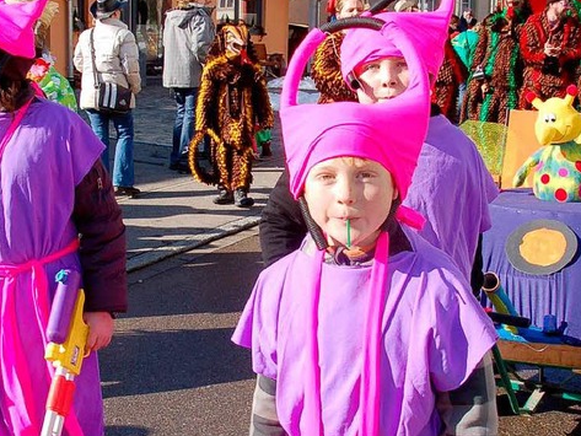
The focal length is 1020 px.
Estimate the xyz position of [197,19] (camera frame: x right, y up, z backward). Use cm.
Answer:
(-96, 204, -1041)

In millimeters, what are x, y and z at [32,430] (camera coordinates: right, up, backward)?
(-716, -590, -2818)

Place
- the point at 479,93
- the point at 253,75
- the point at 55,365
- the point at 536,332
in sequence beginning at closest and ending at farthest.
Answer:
the point at 55,365 < the point at 536,332 < the point at 253,75 < the point at 479,93

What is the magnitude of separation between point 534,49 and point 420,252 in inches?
268

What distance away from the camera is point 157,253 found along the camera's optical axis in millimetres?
7593

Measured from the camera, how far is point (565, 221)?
4271 mm

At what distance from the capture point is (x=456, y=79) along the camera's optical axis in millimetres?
9163

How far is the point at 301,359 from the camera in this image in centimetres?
216

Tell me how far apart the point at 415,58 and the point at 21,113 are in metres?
1.22

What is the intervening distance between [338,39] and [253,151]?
568 cm

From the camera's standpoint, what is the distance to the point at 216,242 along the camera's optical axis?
8.17 meters

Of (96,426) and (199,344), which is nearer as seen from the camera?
(96,426)

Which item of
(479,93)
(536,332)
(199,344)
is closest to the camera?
(536,332)

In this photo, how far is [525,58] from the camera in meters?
8.72

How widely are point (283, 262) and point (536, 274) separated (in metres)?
2.19

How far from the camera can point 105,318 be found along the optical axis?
2947 mm

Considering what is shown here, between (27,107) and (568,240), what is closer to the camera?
(27,107)

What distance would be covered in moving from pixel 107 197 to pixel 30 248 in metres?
0.28

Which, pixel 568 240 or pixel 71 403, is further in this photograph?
pixel 568 240

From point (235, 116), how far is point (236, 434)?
496 centimetres

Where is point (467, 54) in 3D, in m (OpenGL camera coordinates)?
(2.24, 2.07, -12.97)

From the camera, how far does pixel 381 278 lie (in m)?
2.09

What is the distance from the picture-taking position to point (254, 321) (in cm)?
228
